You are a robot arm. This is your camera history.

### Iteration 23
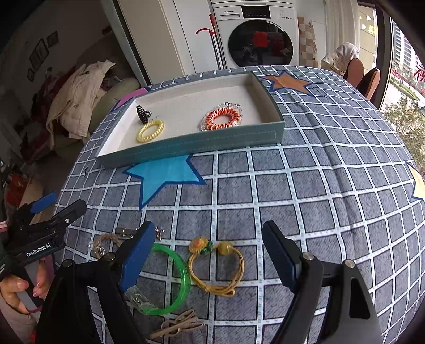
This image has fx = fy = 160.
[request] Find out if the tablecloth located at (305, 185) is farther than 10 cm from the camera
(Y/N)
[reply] Y
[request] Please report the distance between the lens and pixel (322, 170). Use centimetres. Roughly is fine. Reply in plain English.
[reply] Roughly 16 cm.
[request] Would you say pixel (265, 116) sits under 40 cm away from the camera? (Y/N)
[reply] Y
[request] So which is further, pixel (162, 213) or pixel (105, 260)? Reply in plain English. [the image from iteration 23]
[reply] It's pixel (162, 213).
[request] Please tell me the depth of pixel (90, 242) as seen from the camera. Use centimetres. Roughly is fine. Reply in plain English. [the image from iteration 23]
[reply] Pixel (90, 242) sits about 17 cm away.

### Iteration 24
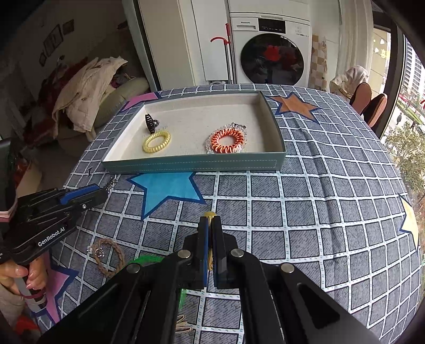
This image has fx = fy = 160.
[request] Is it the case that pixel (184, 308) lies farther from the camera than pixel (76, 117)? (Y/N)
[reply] N
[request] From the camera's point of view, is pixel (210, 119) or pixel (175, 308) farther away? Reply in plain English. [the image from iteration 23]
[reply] Probably pixel (210, 119).
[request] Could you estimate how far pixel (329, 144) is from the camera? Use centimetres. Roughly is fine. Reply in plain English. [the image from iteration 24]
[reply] 24 cm.
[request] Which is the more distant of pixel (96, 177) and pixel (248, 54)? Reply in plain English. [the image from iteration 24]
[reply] The more distant is pixel (248, 54).
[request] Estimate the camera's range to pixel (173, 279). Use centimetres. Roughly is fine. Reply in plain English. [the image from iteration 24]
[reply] I'd estimate 6 cm.
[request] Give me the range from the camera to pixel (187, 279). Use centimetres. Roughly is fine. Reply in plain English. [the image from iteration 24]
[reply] Roughly 7 cm.
